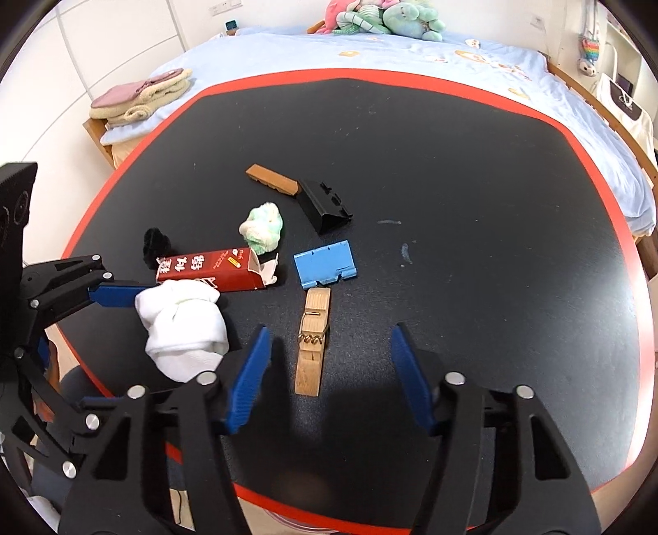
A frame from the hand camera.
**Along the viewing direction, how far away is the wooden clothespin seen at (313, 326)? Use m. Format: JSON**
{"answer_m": 0.125}

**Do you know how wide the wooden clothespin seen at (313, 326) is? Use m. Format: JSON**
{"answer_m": 0.014}

